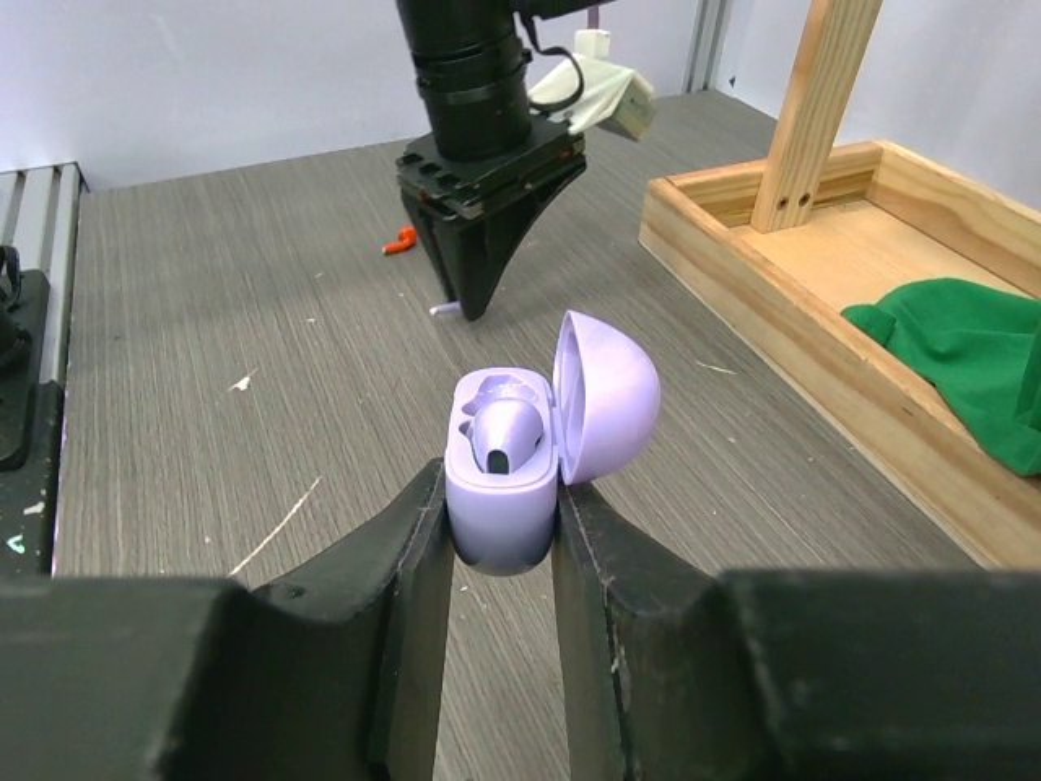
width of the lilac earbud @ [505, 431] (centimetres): 1.3
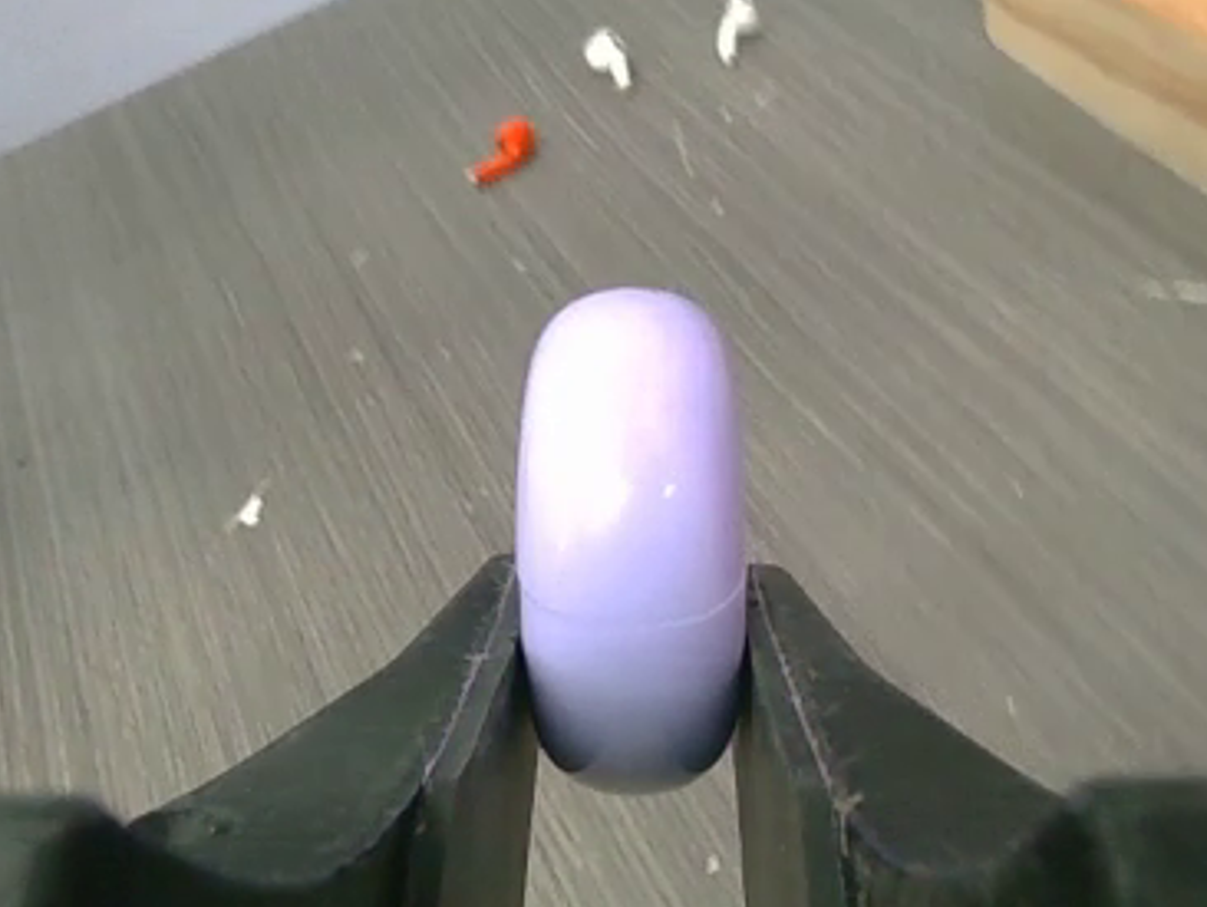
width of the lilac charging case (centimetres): 1.9
